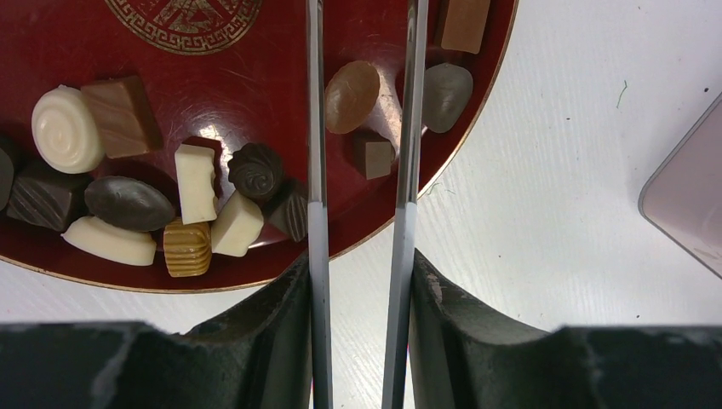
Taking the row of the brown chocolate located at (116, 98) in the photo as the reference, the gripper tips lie below it.
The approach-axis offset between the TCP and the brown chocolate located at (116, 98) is 5.6 centimeters.
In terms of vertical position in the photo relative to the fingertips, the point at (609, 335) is further down.
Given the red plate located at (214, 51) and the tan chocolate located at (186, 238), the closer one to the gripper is the tan chocolate.
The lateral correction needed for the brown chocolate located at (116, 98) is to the left.
